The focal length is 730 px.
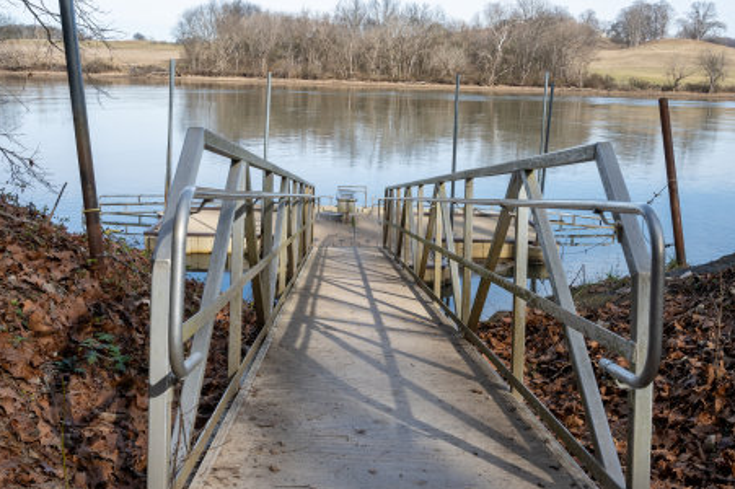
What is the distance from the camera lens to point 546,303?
3004 millimetres

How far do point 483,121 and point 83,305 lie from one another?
7265cm

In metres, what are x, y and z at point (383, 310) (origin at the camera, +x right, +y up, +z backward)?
(0.14, -0.56, -6.25)

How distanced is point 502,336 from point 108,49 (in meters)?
4.47

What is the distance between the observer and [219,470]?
2593 mm

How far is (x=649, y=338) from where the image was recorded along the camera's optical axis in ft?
6.78

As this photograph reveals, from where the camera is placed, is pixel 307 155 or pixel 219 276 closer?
pixel 219 276

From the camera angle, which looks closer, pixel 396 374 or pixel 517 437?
pixel 517 437

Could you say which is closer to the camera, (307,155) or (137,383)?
(137,383)

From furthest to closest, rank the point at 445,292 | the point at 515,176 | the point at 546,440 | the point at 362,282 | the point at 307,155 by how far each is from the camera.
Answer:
1. the point at 307,155
2. the point at 445,292
3. the point at 362,282
4. the point at 515,176
5. the point at 546,440

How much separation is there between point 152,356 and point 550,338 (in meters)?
4.54

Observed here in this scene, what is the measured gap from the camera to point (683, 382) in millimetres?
4134

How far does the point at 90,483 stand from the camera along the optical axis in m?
2.85

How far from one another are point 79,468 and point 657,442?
2.74m

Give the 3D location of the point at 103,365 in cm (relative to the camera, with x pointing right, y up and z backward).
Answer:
(-143, -66, -394)

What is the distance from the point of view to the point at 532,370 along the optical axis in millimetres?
5504

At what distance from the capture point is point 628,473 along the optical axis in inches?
88.6

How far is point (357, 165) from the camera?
53.2 m

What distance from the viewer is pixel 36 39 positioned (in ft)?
22.1

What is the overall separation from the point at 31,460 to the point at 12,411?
0.30 m

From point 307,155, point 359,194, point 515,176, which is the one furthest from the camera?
point 307,155

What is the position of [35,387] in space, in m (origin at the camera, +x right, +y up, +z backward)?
(-1.56, -0.67, -3.40)

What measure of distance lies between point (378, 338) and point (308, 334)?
48cm
